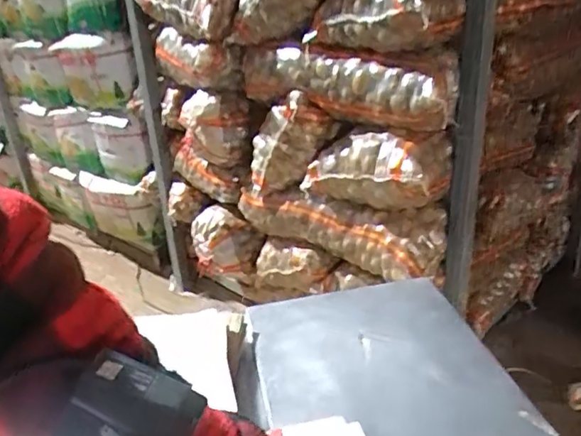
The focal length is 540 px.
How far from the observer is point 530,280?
1.899m

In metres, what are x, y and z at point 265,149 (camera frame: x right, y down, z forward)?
(-0.077, -0.209, 1.635)

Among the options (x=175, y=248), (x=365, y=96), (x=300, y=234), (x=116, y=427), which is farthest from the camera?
(x=175, y=248)

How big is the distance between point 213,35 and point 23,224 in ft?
4.749

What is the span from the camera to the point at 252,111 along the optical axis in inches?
68.15

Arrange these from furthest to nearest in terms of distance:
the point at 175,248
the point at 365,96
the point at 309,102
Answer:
the point at 175,248 > the point at 309,102 > the point at 365,96

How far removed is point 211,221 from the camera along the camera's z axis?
1.947 metres

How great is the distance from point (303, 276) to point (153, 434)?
1.399m

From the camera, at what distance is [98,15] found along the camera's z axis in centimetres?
239.3

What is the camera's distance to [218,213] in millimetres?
1992

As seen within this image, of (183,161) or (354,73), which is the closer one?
(354,73)

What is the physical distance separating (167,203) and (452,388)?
1.830 m

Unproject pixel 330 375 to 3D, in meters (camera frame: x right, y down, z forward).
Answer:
(0.057, 0.226, 0.767)

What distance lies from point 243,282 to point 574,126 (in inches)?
51.41

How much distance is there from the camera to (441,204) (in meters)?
1.484

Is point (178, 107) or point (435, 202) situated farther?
point (178, 107)

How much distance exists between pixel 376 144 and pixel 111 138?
5.478 ft

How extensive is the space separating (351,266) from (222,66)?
822 mm

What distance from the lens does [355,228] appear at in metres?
1.438

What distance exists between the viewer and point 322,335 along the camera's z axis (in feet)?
2.817

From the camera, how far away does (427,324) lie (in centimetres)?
83.6

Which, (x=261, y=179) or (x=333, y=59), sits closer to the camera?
(x=333, y=59)

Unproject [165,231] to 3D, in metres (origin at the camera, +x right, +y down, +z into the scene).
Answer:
(-0.574, 0.064, 2.472)
